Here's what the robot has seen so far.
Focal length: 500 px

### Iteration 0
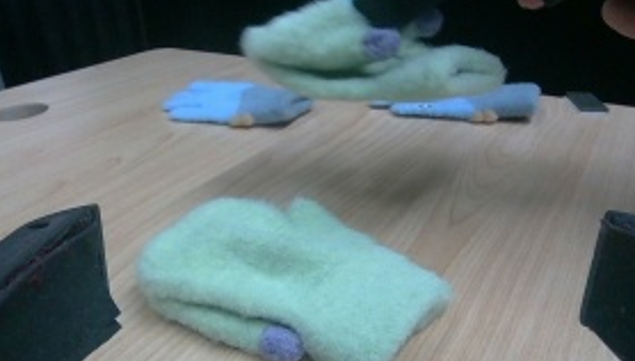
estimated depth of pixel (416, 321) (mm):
172
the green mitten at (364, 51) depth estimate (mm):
224
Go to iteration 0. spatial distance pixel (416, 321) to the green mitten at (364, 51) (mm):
119

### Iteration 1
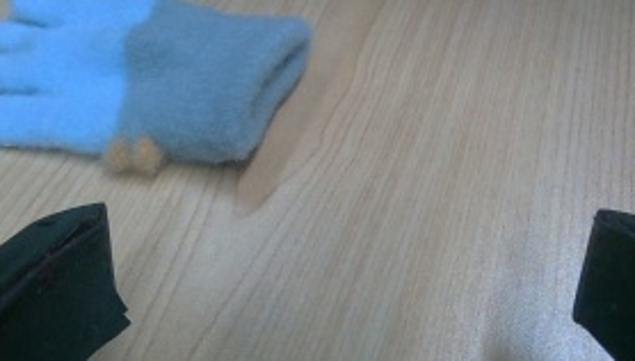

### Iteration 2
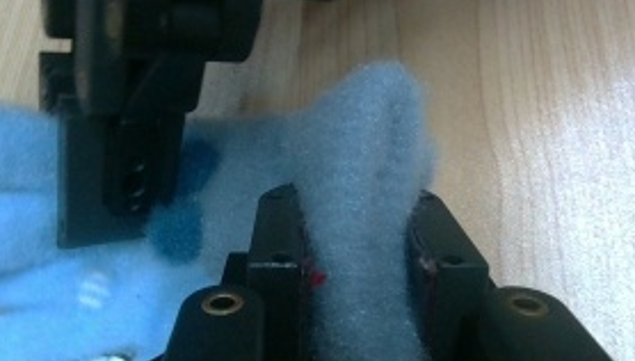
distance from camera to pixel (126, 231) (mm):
96
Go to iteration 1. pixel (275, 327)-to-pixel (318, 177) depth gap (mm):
27
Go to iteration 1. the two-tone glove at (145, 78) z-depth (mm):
158
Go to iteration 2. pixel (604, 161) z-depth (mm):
113
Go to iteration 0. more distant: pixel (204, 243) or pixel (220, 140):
pixel (220, 140)
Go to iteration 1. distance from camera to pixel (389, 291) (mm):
120
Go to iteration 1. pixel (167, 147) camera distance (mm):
142
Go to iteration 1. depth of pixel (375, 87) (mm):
165
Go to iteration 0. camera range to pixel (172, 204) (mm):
277
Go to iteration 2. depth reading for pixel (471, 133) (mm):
123
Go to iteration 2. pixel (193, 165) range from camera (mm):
103
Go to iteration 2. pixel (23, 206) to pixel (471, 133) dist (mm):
101
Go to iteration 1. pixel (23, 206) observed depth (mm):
145
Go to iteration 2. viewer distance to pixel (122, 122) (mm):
90
